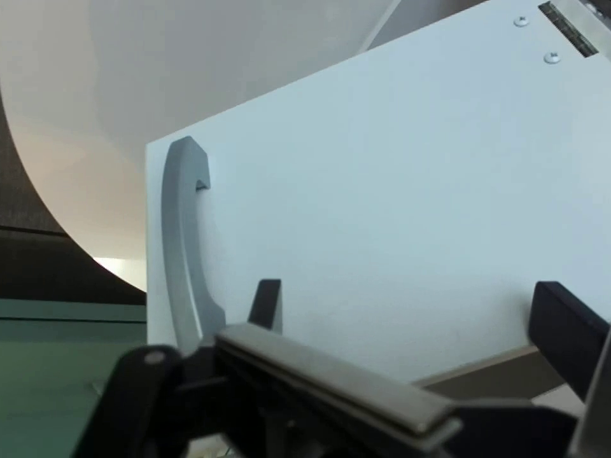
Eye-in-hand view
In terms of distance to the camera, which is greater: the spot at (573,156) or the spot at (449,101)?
spot at (449,101)
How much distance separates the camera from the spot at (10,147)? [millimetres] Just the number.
1426
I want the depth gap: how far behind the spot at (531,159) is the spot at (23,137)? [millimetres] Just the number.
270
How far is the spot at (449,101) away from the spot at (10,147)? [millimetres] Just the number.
1537
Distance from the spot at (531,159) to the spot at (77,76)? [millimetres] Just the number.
396
